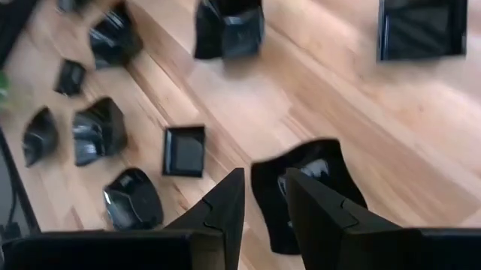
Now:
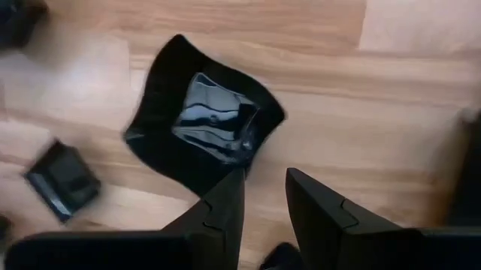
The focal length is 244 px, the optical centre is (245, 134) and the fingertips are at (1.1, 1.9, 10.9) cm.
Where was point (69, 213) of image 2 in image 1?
[169, 171]
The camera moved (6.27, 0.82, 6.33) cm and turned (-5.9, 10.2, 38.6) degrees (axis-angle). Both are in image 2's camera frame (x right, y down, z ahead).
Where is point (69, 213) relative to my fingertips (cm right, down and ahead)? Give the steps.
Match in image 1: (169, 171)
Lens distortion: small
With the camera's turn undone = (169, 171) rotated by (5.9, -10.2, -38.6) degrees = (158, 204)
Parallax in x = 158 − 69 = 89 px
Pixels from centre = 158 − 245 = -87 px
Depth = (focal length × move right − pixels from centre × move ahead) / parallax = (244 × 6.27 − (-87) × 6.33) / 89 = (1529.88 − (-550.71)) / 89 = 2080.59 / 89 = 23.4 cm
Right of the camera ≈ -17.1 cm
Down from the camera ≈ 7.6 cm
From the fingertips = (right, down, depth) − fingertips = (-17.1, 7.6, 23.4) − (1.1, 1.9, 10.9) = (-18.2, 5.7, 12.5) cm
Would the fingertips close on that exact spot? no
